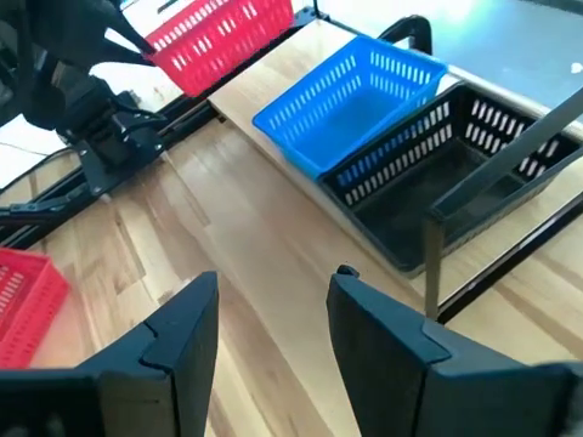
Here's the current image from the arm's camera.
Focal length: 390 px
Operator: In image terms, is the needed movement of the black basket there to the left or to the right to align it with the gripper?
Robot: Left.
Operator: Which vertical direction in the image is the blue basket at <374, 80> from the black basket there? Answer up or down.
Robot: Up.
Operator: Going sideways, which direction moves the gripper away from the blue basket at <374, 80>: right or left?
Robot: Left.
